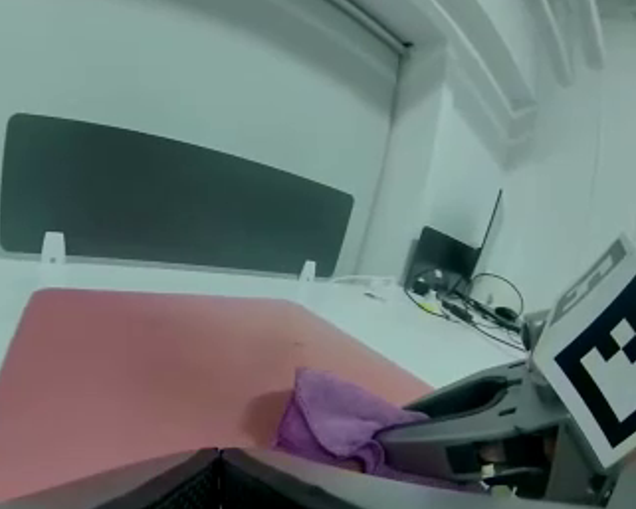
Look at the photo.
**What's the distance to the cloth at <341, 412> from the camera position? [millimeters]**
199 millimeters

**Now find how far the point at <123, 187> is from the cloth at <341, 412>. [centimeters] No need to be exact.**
49 centimeters

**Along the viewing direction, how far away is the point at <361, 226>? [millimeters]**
1328 millimeters

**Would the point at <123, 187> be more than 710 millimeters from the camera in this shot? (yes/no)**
no

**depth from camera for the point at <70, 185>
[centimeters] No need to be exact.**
38 centimeters

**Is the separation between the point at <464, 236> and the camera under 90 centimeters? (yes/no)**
no

